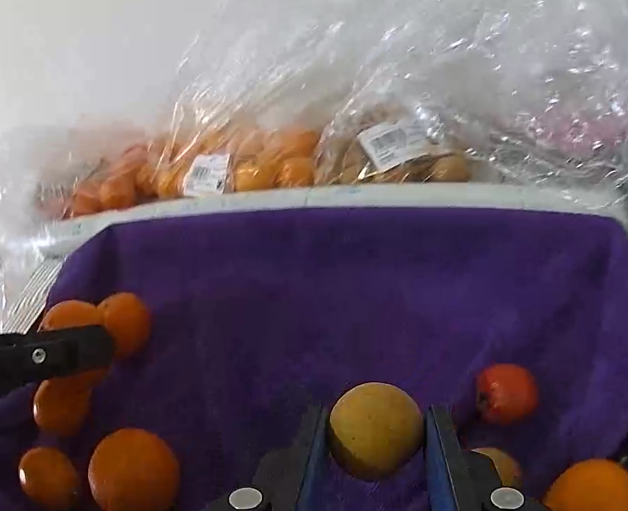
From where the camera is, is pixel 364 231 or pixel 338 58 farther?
pixel 338 58

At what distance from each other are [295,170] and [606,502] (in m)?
0.277

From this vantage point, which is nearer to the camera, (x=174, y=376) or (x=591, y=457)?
(x=591, y=457)

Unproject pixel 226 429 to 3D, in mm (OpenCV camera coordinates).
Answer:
(-39, 73, 170)

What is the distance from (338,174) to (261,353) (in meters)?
0.136

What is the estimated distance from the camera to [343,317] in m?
0.203

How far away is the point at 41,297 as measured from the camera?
33.0 centimetres

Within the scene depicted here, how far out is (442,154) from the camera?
269 mm

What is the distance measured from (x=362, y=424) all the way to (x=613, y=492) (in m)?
0.074

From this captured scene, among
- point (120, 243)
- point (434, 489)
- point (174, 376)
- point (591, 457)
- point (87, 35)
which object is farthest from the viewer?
point (87, 35)

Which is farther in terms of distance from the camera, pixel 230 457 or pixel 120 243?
pixel 120 243

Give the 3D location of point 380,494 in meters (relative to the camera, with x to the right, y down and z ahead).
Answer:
(0.021, 0.081, 0.129)

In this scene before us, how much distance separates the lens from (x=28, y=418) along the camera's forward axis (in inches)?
7.85

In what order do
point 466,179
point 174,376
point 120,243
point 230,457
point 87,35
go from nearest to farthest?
point 230,457 < point 174,376 < point 466,179 < point 120,243 < point 87,35

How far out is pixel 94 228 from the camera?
1.073 ft

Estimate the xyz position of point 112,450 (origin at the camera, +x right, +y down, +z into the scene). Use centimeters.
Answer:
(-8.2, 7.3, 14.4)

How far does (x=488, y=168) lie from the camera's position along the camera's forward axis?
22.8 centimetres

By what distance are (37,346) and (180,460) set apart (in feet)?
0.255

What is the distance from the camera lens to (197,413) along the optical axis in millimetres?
181

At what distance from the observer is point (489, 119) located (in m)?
0.231

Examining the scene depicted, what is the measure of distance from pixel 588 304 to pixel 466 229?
0.069m

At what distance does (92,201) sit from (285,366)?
29.6cm

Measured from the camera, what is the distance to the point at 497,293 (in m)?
0.181
